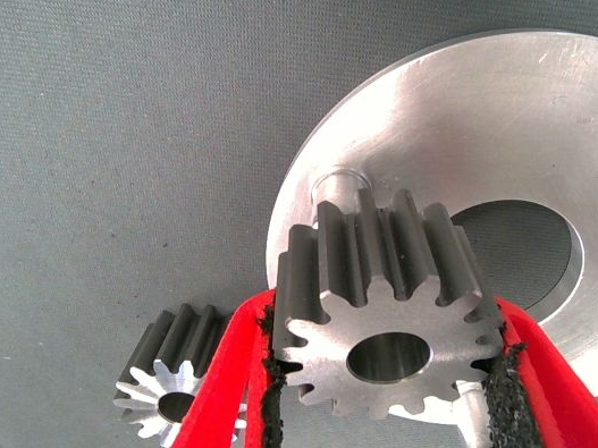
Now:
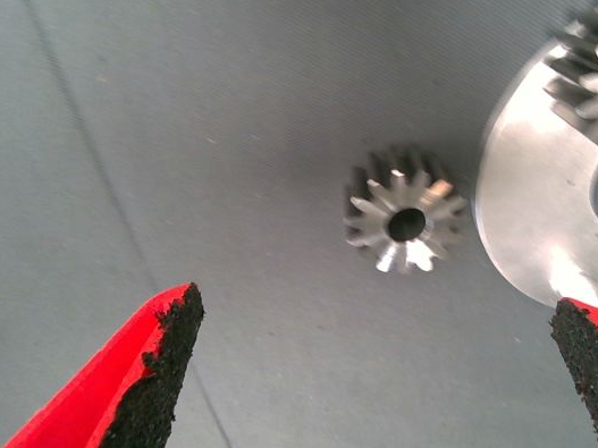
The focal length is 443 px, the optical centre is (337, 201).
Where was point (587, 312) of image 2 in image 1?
on the gripper
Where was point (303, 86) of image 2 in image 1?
[46, 293]
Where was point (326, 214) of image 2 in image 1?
hidden
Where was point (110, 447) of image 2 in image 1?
on the gripper
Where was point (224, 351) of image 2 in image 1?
out of view
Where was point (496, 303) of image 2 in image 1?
[385, 424]
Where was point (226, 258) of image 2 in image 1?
out of view
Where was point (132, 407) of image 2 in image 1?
on the gripper
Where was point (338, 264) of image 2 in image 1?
hidden
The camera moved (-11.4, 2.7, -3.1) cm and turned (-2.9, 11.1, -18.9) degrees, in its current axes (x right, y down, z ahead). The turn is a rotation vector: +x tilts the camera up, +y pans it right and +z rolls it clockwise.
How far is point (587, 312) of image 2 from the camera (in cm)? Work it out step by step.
In image 1: it moves with the camera, so can't triangulate
Estimated depth ≈ 8.7 cm
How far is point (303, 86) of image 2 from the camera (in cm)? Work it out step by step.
In image 1: (46, 293)
Lens distortion: small
Corrected for the turn = (46, 293) rotated by (2.9, -11.1, 18.9) degrees = (-108, 153)
Parallax in x = -108 - 303 = -411 px
Pixels from centre = -108 - 337 = -445 px
Depth = (focal length × move right - pixels from centre × move ahead) / parallax = (443 × (-11.4) - (-445) × (-3.1)) / (-411) = (-5050.2 - 1379.5) / (-411) = -6429.7 / (-411) = 15.6 cm
